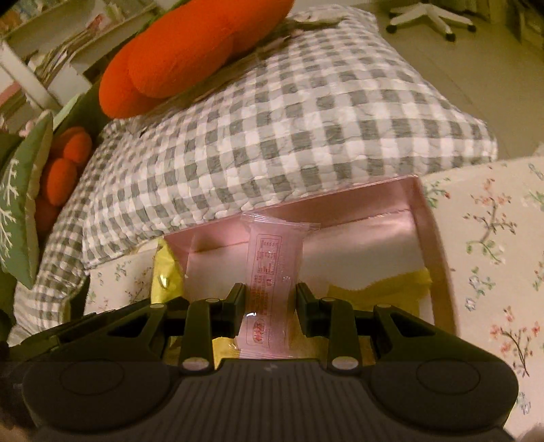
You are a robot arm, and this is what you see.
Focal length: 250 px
The nearer to the camera, of the pale pink snack packet at (268, 258) and the spot at (375, 150), is the pale pink snack packet at (268, 258).
When the spot at (159, 159) and the pink box at (428, 221) are compared by distance to the camera, the closer is the pink box at (428, 221).
Between the spot at (140, 169) and the spot at (462, 208), the one closer to the camera is the spot at (462, 208).
Depth comparison of the spot at (291, 183) and the spot at (312, 45): the farther is the spot at (312, 45).
The depth of the spot at (355, 61) is 22.3 cm.
Between the pink box at (428, 221) and the spot at (375, 150), the distance is 8.3 cm.
